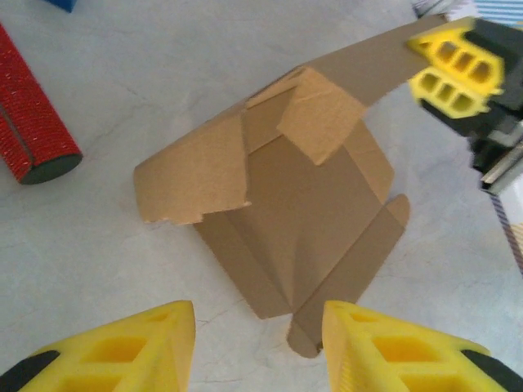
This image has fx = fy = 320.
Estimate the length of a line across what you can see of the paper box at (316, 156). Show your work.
True size ≈ 26.1 cm
Endpoints: (222, 265), (438, 17)
Size in the image = sqrt((438 - 222)^2 + (265 - 17)^2) = 329 px
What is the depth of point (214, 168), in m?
0.158
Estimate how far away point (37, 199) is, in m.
0.205
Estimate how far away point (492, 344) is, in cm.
43.5
